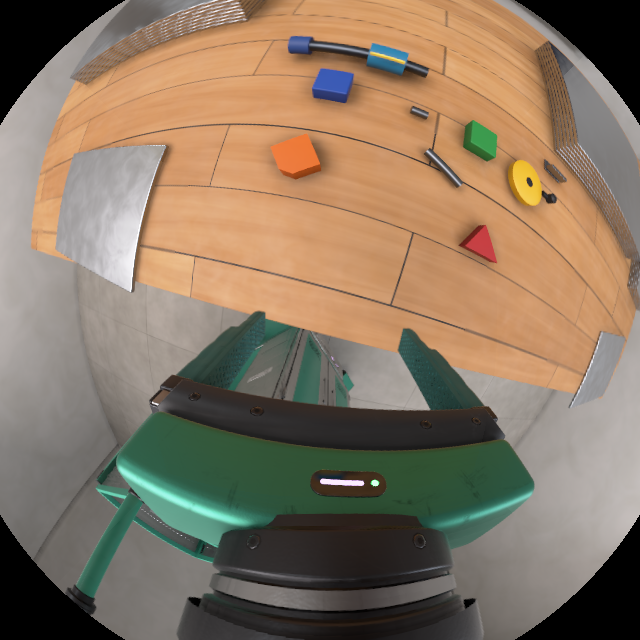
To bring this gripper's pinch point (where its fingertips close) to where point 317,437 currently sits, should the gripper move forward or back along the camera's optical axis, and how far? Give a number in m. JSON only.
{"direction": "back", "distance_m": 0.147}

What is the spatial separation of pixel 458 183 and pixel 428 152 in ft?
0.219

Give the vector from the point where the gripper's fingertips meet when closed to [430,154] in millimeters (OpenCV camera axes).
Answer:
(155, -262, 41)

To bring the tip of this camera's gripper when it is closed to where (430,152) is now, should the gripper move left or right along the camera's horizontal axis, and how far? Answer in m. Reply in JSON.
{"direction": "right", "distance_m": 0.155}

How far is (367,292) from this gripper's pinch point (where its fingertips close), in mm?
153

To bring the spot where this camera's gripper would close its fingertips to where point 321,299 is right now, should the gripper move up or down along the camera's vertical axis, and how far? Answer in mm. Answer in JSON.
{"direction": "up", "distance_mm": 42}

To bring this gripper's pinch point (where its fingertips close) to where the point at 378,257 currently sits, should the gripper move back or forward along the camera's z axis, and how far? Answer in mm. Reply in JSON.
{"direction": "forward", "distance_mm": 113}

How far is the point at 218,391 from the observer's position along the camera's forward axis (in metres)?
0.074

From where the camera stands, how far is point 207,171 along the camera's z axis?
285 millimetres

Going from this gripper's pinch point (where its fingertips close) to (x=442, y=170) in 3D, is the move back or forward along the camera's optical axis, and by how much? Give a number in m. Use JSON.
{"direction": "forward", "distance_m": 0.051}

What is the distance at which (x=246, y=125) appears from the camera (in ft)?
0.845

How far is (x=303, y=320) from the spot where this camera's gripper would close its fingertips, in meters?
0.155

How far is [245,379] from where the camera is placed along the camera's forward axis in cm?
62.2

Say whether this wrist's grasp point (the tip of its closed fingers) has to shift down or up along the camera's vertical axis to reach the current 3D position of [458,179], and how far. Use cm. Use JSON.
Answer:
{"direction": "up", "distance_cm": 22.9}

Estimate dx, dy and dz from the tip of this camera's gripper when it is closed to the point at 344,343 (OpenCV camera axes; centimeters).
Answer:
(11.6, 11.3, 97.2)

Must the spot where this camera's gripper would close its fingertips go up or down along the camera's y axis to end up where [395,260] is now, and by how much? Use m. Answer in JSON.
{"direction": "up", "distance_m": 0.101}

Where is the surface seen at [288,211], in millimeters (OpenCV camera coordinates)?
(-47, -160, 305)

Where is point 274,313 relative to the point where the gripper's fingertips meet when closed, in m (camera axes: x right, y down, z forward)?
(-0.085, -0.021, 0.148)
